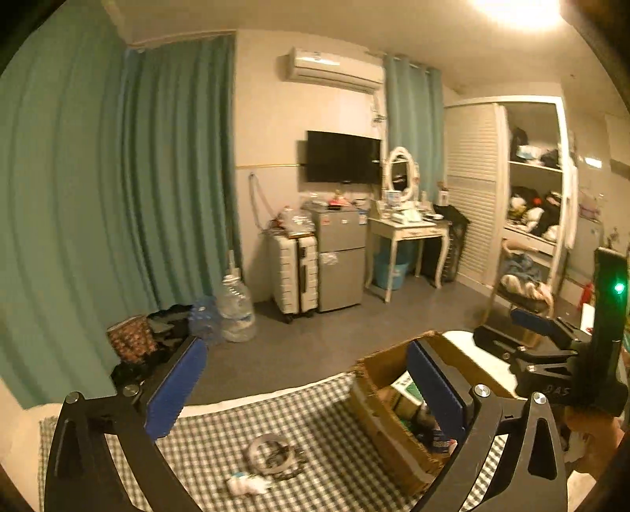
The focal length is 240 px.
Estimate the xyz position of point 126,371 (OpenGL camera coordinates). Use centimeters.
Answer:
(-109.3, -62.0, -109.8)

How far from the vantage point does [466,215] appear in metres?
2.107

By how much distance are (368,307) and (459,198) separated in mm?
1577

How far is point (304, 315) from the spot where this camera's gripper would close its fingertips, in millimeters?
1795

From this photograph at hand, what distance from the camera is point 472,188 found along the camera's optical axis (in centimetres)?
195.8

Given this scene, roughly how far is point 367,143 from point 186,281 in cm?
197.3

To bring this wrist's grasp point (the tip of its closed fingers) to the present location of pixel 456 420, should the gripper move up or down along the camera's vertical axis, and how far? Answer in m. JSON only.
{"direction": "down", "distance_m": 0.018}

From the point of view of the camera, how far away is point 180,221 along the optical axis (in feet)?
5.640

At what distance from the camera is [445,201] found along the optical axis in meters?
2.283

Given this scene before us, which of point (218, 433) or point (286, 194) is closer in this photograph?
point (218, 433)

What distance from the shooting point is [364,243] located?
1.826 metres

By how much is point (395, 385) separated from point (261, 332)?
137.2cm

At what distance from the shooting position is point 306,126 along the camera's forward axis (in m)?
1.743

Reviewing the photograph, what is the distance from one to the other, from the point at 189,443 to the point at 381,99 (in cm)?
268.3

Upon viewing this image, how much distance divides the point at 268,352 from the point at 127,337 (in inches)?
38.16

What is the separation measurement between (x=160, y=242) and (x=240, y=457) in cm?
182.7

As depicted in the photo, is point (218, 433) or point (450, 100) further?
point (450, 100)

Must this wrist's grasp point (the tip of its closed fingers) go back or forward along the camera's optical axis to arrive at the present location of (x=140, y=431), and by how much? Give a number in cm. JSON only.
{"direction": "back", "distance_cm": 8.1}

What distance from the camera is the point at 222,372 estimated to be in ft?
4.268

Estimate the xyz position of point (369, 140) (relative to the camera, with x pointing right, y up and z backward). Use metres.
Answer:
(0.569, 1.140, -1.858)

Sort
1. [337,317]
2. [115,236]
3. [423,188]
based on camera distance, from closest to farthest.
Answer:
[115,236] → [337,317] → [423,188]

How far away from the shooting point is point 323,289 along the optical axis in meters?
1.821

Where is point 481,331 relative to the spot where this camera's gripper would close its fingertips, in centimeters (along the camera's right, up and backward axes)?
(14.0, -1.4, -2.0)

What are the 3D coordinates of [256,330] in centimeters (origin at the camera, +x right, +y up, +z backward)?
(-35.6, -44.0, -171.0)

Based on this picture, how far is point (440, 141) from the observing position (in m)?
2.076

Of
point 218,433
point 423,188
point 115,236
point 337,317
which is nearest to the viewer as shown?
point 218,433

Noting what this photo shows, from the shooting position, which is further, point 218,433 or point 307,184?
point 307,184
